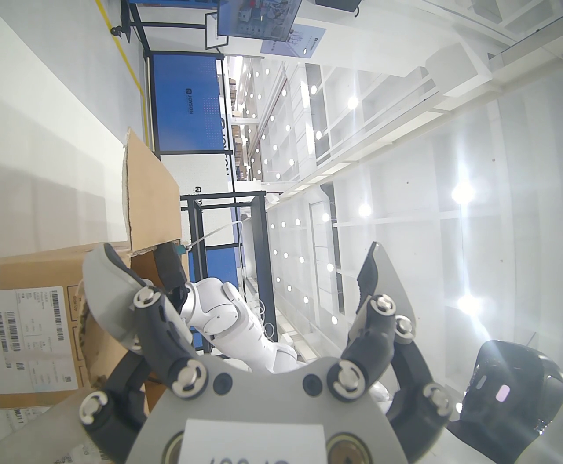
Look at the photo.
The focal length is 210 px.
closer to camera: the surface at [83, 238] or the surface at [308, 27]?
the surface at [83, 238]
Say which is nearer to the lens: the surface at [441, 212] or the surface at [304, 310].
the surface at [441, 212]
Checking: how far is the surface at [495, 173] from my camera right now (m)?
1.84 metres
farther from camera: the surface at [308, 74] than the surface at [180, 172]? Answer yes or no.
yes
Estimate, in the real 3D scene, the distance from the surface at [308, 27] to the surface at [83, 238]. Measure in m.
3.86 metres
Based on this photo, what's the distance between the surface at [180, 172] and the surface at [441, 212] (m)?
3.47 metres
